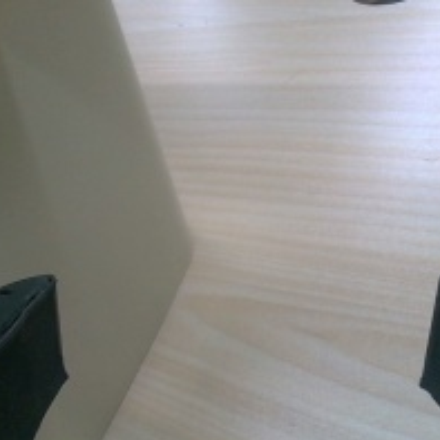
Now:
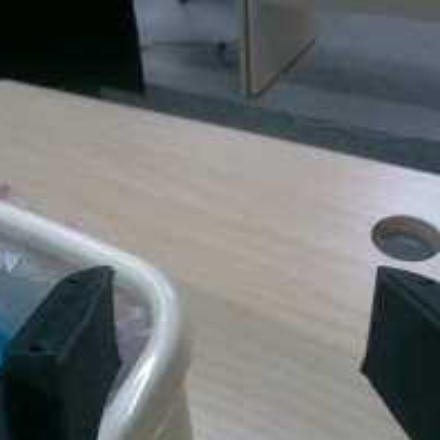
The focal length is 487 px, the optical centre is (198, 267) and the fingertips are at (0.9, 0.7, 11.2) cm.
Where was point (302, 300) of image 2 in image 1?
[280, 63]
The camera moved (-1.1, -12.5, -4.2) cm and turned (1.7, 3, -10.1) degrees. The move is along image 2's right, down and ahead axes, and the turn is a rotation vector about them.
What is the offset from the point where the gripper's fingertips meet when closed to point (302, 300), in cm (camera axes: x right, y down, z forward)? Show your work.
In image 1: (280, 63)
Lens distortion: small
Without the rotation = (280, 63) rotated by (-1.7, -3, 10.1) degrees = (286, 96)
Shift in y = 96 - 300 = -204 px
Pixels from centre = 96 - 267 = -171 px
Depth = (focal length * move down - pixels from centre * move ahead) / shift = (487 * (-12.5) - (-171) * (-4.2)) / (-204) = (-6087.5 - 718.2) / (-204) = -6805.7 / (-204) = 33.4 cm
Right of the camera = (x - centre x) * depth / focal length = (302 - 198) * 33.4 / 487 = 7.1 cm
Down from the camera = (y - centre y) * depth / focal length = (300 - 267) * 33.4 / 487 = 2.3 cm
Offset = (right, down, depth) - fingertips = (7.1, 2.3, 33.4) - (0.9, 0.7, 11.2) = (6.2, 1.6, 22.2) cm
Between the fingers? no
